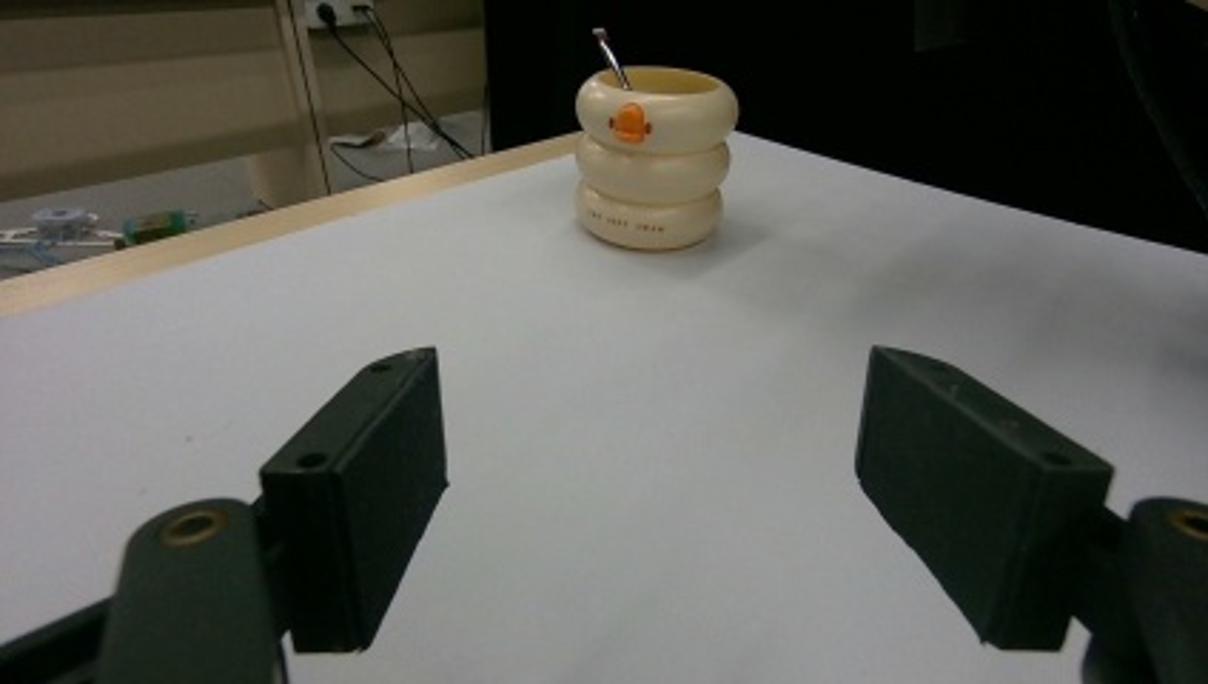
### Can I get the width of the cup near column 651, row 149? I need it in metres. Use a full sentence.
The span of the cup near column 651, row 149 from edge to edge is 0.096 m.

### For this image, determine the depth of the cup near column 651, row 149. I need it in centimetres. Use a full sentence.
Seen from the camera, the cup near column 651, row 149 lies at a depth of 36.8 cm.

